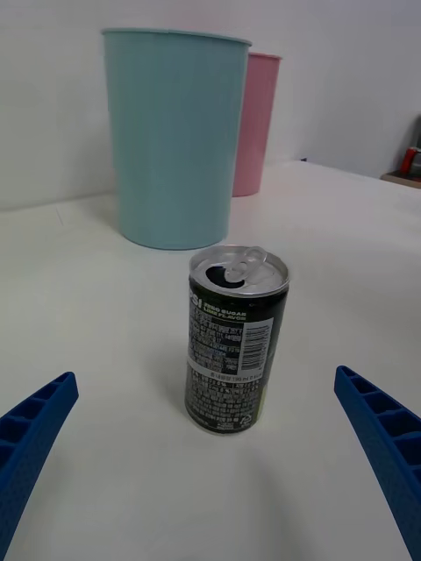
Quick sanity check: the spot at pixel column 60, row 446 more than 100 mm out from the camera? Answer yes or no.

Yes

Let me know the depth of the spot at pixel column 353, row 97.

103.1 cm

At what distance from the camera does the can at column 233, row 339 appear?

17.1 cm

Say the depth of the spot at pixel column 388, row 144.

134.4 cm

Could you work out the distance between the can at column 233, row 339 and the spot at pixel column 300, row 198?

53.8 cm

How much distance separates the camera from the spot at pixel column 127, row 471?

18.5 cm

